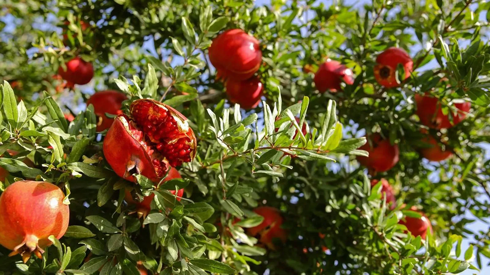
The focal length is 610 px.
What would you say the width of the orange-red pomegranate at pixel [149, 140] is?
10.0 centimetres.
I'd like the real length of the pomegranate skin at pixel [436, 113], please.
8.0 centimetres.
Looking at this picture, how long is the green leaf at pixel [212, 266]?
5.5 centimetres.
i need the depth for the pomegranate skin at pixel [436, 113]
92.0 centimetres.
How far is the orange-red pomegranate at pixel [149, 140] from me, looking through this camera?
78.0 centimetres.
